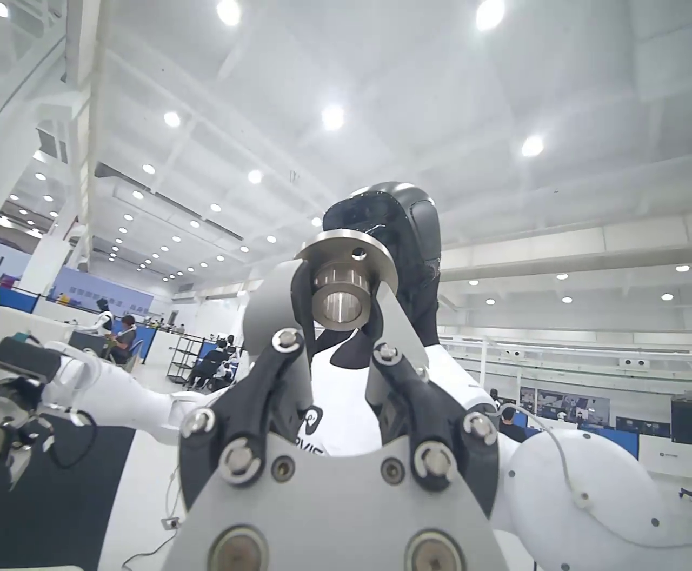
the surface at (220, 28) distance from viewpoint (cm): 348.9
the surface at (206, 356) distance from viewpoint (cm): 503.2
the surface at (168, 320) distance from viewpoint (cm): 707.4
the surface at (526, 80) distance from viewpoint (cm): 347.2
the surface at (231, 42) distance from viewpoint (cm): 363.7
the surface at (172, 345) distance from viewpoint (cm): 579.5
